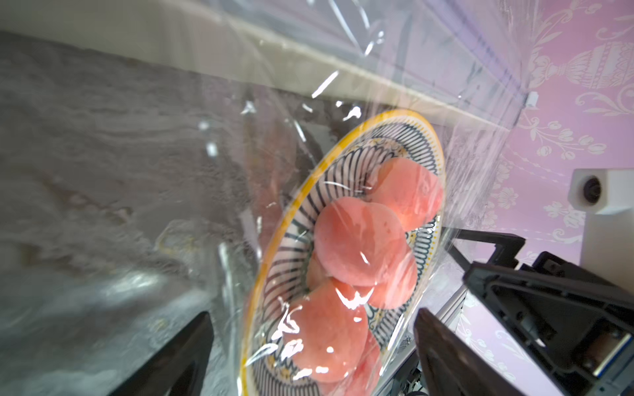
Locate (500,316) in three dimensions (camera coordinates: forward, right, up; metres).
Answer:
(0.150, 0.125, -0.077)

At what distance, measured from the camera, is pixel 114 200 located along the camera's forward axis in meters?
0.080

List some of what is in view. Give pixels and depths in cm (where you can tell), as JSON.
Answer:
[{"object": "plastic wrap", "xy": [240, 137], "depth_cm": 10.5}, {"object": "plate", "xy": [295, 205]}]

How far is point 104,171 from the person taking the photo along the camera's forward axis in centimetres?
7.7

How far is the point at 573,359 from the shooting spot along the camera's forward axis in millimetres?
130

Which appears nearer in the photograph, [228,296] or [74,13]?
[74,13]

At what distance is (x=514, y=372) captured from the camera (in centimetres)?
58.1

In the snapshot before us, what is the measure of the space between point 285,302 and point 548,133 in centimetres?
69.6

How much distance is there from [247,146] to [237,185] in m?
0.019

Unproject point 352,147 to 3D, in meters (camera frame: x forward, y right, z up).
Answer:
(0.122, 0.020, 0.024)

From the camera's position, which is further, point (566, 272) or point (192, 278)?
point (566, 272)

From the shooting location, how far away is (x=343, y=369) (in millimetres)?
116

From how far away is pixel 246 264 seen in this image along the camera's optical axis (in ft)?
0.408

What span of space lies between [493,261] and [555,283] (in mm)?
106

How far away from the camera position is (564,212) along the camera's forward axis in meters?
0.499

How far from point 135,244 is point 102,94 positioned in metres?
0.051

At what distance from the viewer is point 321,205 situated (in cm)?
13.0

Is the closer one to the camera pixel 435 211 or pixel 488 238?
pixel 435 211
